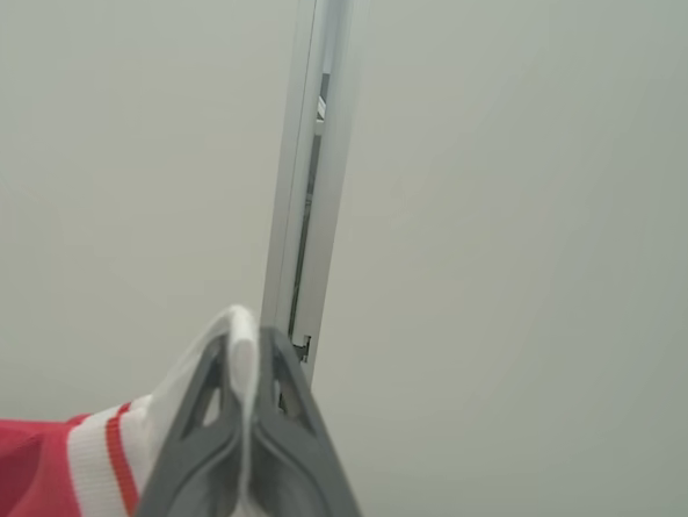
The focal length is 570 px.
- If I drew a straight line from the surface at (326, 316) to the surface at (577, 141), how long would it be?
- 33.0 cm.
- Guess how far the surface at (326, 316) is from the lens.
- 70.1 cm.
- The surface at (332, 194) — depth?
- 69.1 cm.
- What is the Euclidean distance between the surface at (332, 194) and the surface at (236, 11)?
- 24.2 cm.
